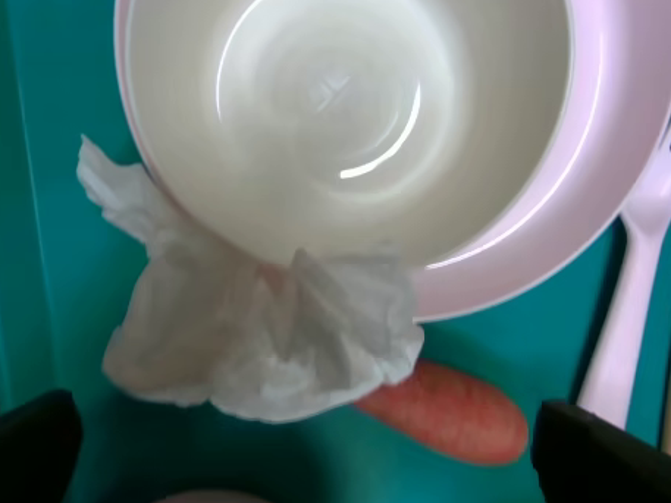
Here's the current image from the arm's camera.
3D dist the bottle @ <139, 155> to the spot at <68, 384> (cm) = not in frame
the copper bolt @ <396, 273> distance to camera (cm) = not in the image
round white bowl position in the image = <342, 115>
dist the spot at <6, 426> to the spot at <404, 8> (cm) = 17
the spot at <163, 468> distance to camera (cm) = 19
